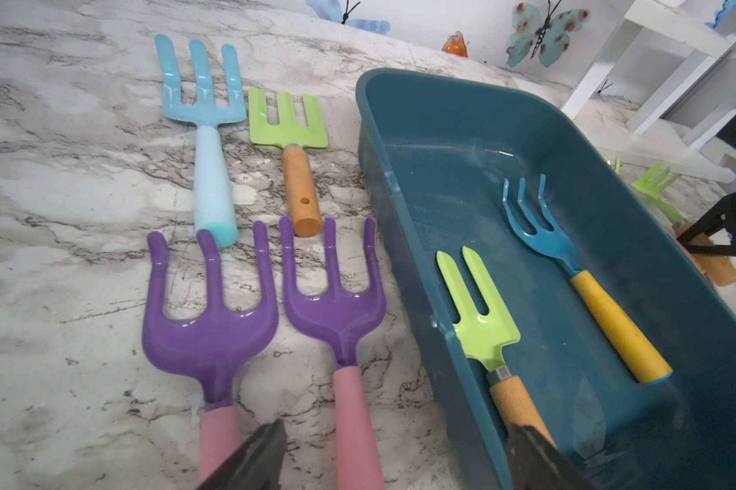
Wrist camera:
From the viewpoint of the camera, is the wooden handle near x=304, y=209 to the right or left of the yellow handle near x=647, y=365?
left
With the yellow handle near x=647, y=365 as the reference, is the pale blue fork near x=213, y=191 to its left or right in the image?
left
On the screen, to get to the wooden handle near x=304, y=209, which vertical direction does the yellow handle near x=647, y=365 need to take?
up
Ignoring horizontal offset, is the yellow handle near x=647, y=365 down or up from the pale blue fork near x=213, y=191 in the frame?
down
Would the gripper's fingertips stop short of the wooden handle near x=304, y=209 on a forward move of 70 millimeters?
yes
